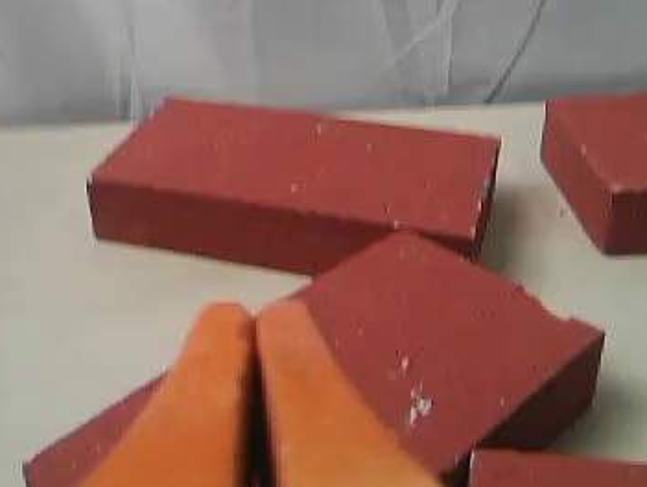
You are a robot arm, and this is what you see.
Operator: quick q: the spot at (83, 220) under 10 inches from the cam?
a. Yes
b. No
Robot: b
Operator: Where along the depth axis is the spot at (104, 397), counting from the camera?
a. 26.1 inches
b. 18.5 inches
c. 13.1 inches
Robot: b
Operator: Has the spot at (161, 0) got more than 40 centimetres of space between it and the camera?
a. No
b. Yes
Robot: b
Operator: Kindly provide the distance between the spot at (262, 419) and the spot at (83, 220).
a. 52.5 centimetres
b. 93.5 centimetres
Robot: a
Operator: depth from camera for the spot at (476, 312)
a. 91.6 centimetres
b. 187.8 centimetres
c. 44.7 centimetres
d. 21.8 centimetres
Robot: c
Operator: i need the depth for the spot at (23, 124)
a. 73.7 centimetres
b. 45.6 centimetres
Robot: a
